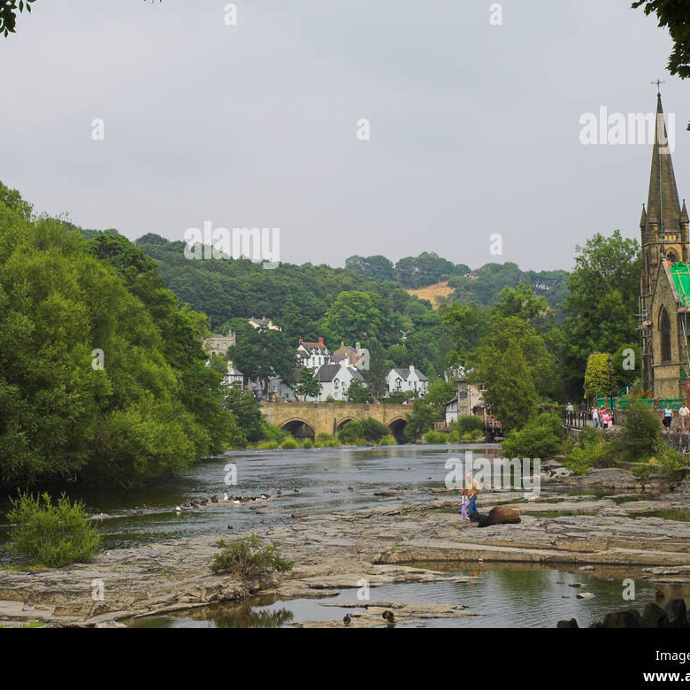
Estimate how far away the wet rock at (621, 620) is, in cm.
989.8
